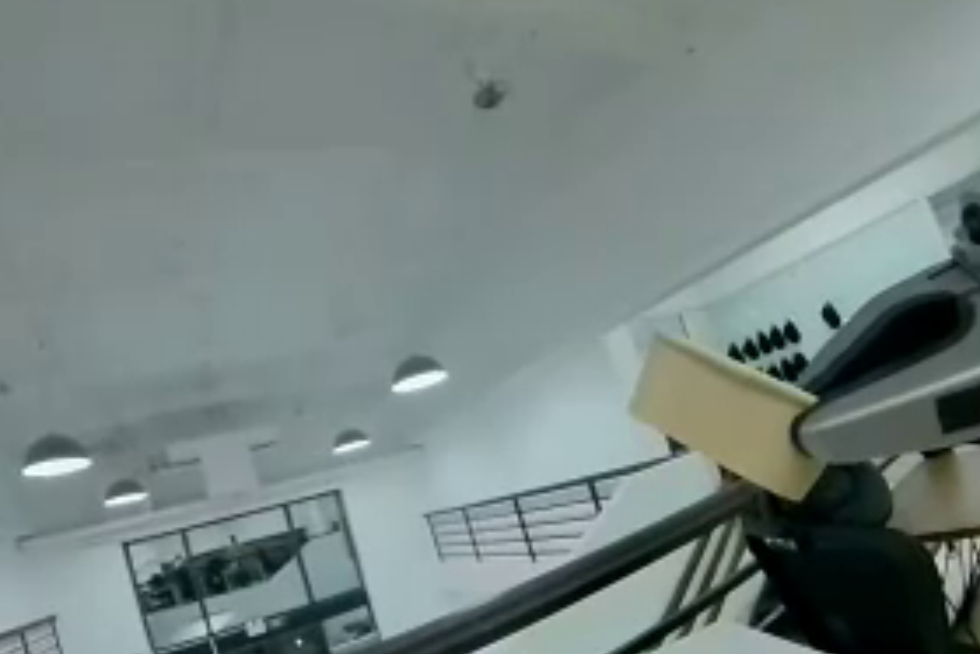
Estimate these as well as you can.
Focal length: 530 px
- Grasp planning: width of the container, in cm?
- Roughly 4.7 cm.
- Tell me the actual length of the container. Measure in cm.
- Somewhere around 8.9 cm.
